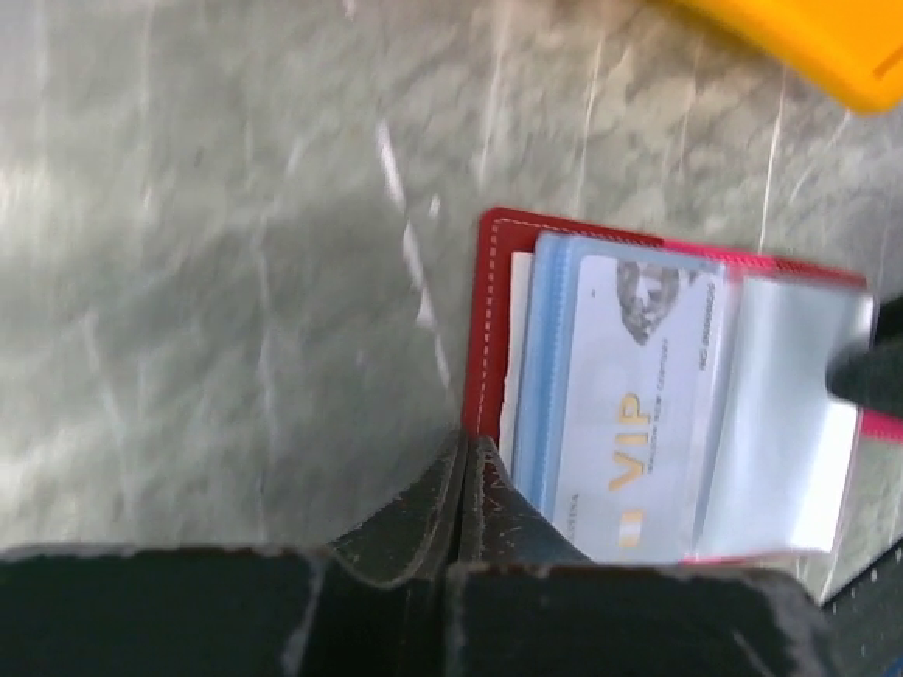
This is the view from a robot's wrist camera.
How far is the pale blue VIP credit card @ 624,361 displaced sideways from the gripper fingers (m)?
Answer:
It's 0.040 m right.
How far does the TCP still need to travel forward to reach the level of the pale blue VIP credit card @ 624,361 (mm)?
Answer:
About 25 mm along the axis.
